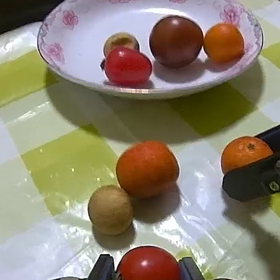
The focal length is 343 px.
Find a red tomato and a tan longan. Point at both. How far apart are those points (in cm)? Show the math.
Red tomato: pixel (148, 275), depth: about 13.8 cm
Tan longan: pixel (110, 210), depth: about 17.5 cm
Difference across the image: about 3.1 cm
Depth difference = 17.5 - 13.8 = 3.7 cm
Total distance = sqrt(difference across the image^2 + depth difference^2) = sqrt(3.1^2 + 3.7^2) = 4.8 cm
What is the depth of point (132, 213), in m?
0.181
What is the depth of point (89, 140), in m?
0.229
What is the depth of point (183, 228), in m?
0.190
